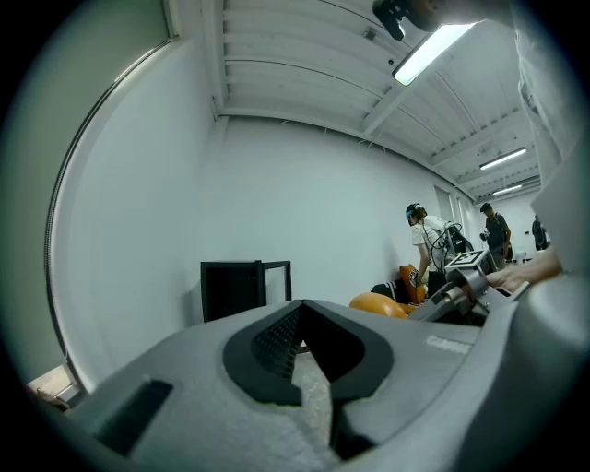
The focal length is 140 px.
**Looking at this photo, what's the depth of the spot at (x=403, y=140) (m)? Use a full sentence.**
The image puts the spot at (x=403, y=140) at a depth of 1.73 m.

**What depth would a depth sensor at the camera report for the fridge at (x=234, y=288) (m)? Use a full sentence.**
Seen from the camera, the fridge at (x=234, y=288) lies at a depth of 1.03 m.

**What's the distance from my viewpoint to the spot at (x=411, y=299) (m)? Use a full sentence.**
In camera coordinates, the spot at (x=411, y=299) has a depth of 1.34 m.

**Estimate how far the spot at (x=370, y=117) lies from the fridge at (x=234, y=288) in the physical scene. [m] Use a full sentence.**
Measured in 3D, the distance from the fridge at (x=234, y=288) to the spot at (x=370, y=117) is 2.52 m.

